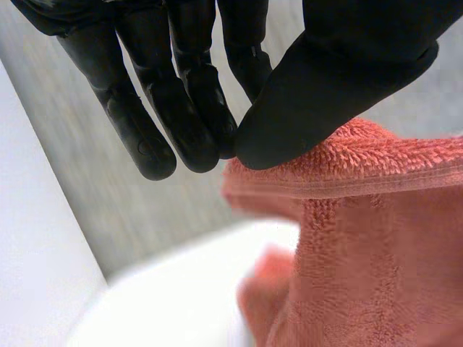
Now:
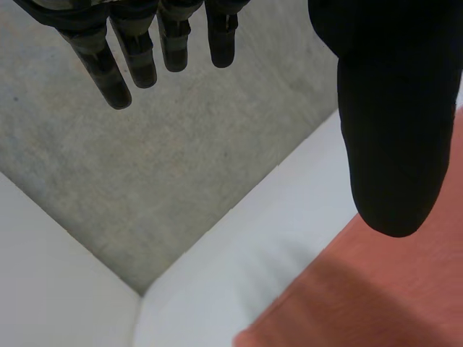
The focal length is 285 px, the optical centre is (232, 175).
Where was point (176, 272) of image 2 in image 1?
[145, 271]
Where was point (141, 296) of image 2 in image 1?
[107, 279]
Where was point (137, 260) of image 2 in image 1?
[116, 246]
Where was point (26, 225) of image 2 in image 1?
[36, 182]
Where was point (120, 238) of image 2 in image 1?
[109, 221]
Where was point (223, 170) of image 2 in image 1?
[221, 197]
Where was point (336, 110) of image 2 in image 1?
hidden
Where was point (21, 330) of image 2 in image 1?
out of view
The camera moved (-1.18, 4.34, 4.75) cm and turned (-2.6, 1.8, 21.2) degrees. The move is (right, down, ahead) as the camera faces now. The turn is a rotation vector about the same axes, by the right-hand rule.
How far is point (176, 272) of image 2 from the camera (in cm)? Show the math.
In image 1: (145, 271)
Lens distortion: small
Without the rotation = (145, 271) rotated by (2.6, -1.8, -21.2) degrees = (175, 284)
Disparity in y = 284 - 272 = 12 px
Pixels from centre = 284 - 175 = 109 px
Depth = (focal length · move down - pixels from centre · move ahead) / disparity = (285 · 4.34 - 109 · 4.75) / 12 = (1236.9 - 517.75) / 12 = 719.15 / 12 = 59.9 cm
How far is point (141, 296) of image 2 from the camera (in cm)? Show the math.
In image 1: (107, 279)
Lens distortion: small
Without the rotation = (107, 279) rotated by (2.6, -1.8, -21.2) degrees = (143, 305)
Disparity in y = 305 - 296 = 9 px, too small to triangulate
Estimated depth ≈ 63.1 cm
